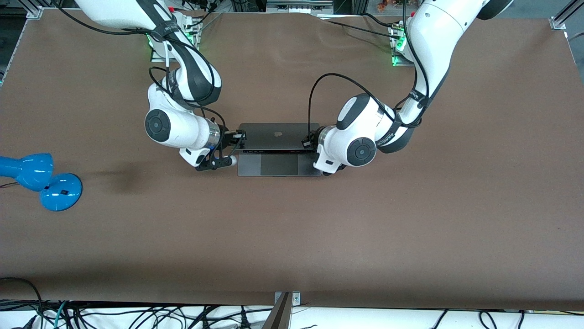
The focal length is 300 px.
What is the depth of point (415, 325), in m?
0.943
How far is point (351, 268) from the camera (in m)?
0.990
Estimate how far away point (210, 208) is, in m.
1.055
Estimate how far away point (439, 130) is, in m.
1.148
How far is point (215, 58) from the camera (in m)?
1.261
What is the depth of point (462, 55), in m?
1.262
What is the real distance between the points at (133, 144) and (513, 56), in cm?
159.6
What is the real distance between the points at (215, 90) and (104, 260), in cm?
74.1
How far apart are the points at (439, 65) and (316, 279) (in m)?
0.722
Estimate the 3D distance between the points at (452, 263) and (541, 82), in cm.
85.1
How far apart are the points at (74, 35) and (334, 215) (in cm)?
134.1
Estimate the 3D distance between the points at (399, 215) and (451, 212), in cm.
18.9
